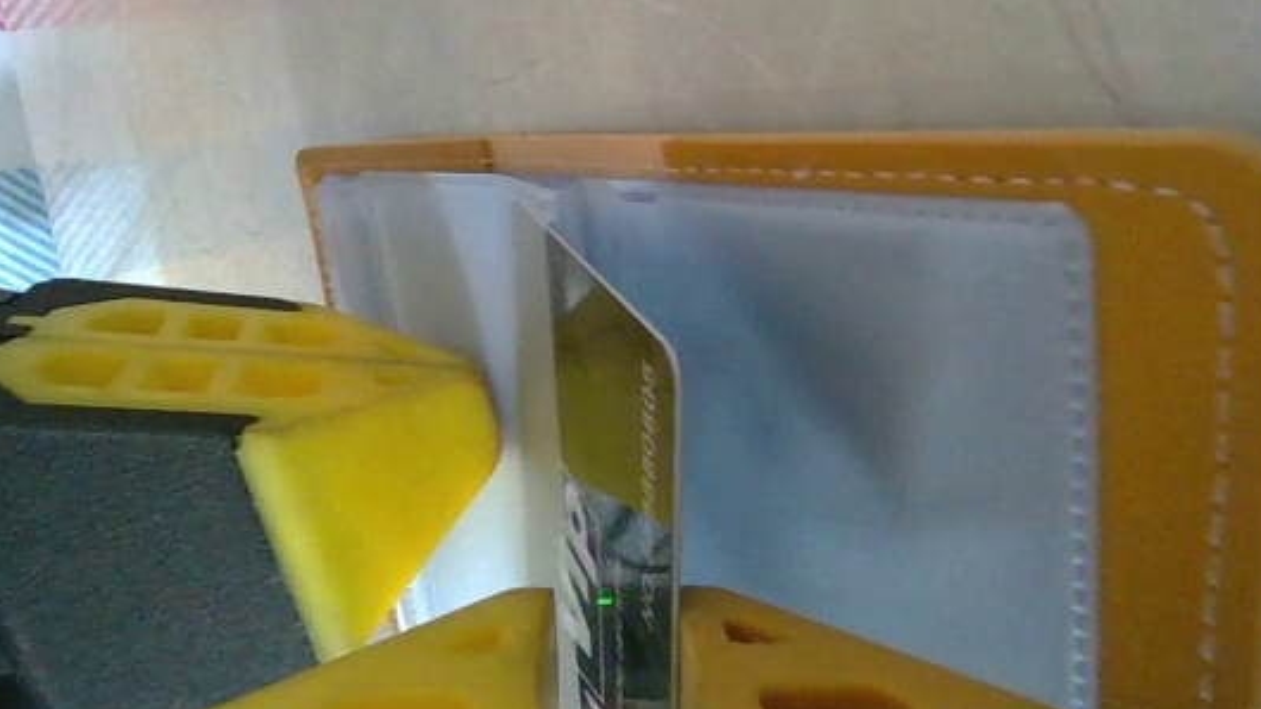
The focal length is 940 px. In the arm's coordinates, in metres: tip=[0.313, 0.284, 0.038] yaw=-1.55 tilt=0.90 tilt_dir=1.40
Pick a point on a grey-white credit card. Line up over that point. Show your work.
Grey-white credit card: at (615, 365)
Spot straight below the gripper: (625, 630)
Gap right in the image ≈ -0.004 m
Gap up in the image ≈ 0.027 m
Image right, in the arm's axes = (cos(yaw), sin(yaw)) = (cos(-1.55), sin(-1.55)) = (0.021, -1.000)
Image up, in the arm's axes = (-sin(yaw), cos(yaw)) = (1.000, 0.021)
Move = gap right · image right + gap up · image up = -0.004 · (0.021, -1.000) + 0.027 · (1.000, 0.021) = (0.027, 0.005) m
Goal = tip + move = (0.313, 0.284) + (0.027, 0.005) = (0.340, 0.289) m
Distance to move = √(0.027² + 0.005²) = 0.027 m
Lined up to begin with (within 0.02 m)? 0.027 ≥ 0.02, so no
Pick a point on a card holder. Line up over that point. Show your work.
Card holder: at (983, 360)
Spot straight below the gripper: (625, 630)
Gap right in the image ≈ 0.022 m
Gap up in the image ≈ 0.030 m
Image right, in the arm's axes = (cos(yaw), sin(yaw)) = (cos(-1.55), sin(-1.55)) = (0.021, -1.000)
Image up, in the arm's axes = (-sin(yaw), cos(yaw)) = (1.000, 0.021)
Move = gap right · image right + gap up · image up = 0.022 · (0.021, -1.000) + 0.030 · (1.000, 0.021) = (0.030, -0.021) m
Goal = tip + move = (0.313, 0.284) + (0.030, -0.021) = (0.343, 0.263) m
Distance to move = √(0.030² + (-0.021)²) = 0.037 m
Lined up to begin with (within 0.02 m)? 0.037 ≥ 0.02, so no
